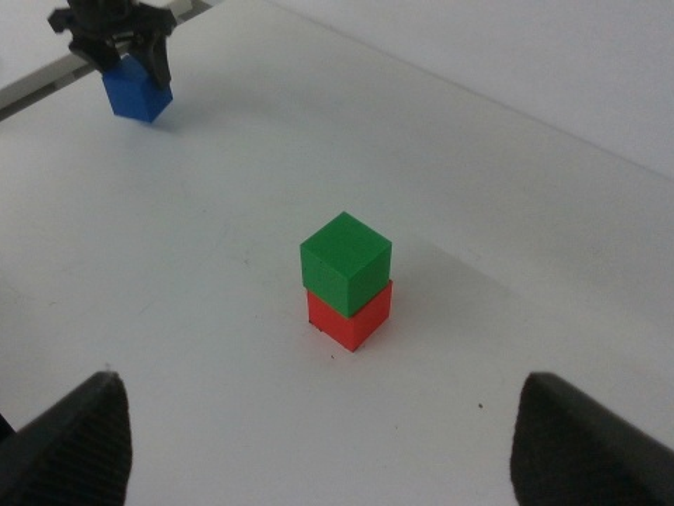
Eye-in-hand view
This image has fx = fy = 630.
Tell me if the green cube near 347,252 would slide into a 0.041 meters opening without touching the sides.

nope

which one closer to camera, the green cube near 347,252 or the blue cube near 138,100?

the green cube

